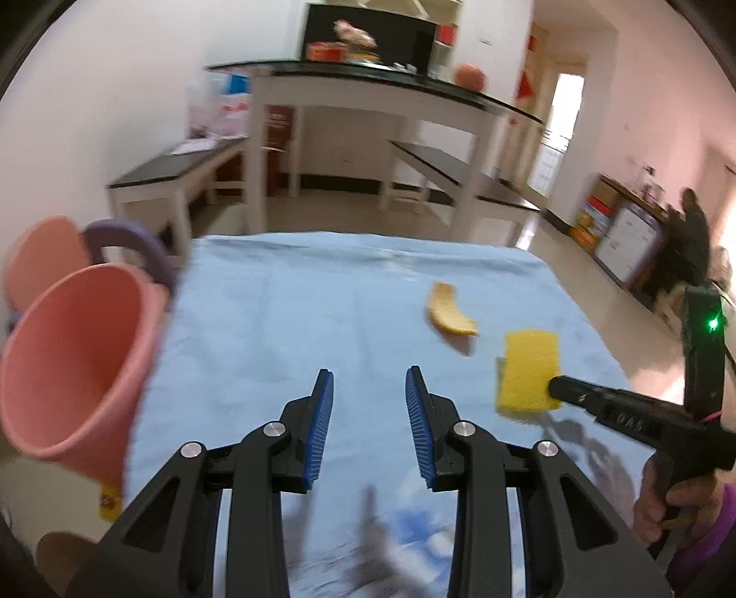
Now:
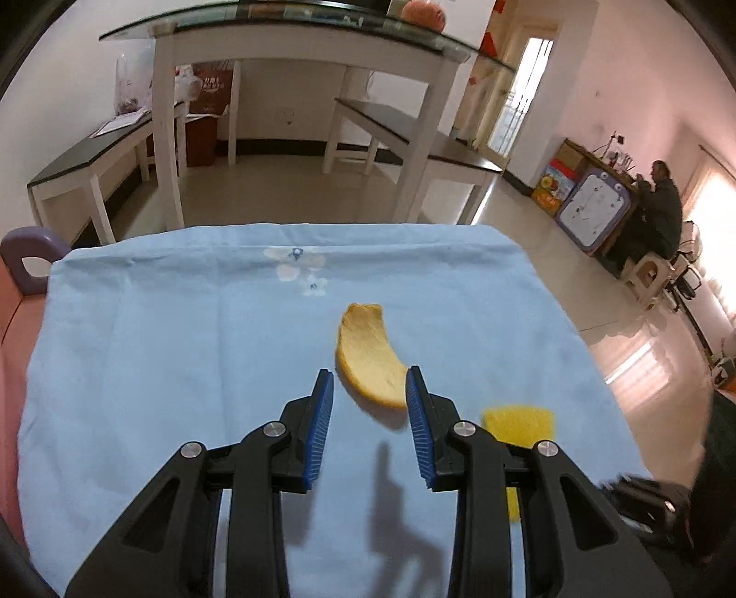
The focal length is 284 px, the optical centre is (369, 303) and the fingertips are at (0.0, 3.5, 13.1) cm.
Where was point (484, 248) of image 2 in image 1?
[518, 264]
